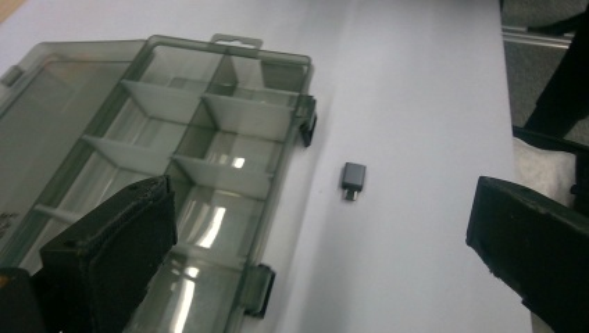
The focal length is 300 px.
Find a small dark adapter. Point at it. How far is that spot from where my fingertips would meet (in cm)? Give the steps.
Where the fingertips would meet: pixel (320, 186), depth ≈ 11.4 cm
Small dark adapter: pixel (354, 169), depth ≈ 20.9 cm
Forward = object depth − fingertip depth = 20.9 − 11.4 = 9.5 cm
Right of the fingertips ≈ 3.2 cm
Down from the fingertips ≈ -0.5 cm
Distance = √(forward² + right² + down²) = √(9.5² + 3.2² + (-0.5)²) = 10.0 cm
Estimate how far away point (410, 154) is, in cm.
22.2
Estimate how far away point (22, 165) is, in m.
0.229
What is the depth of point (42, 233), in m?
0.177
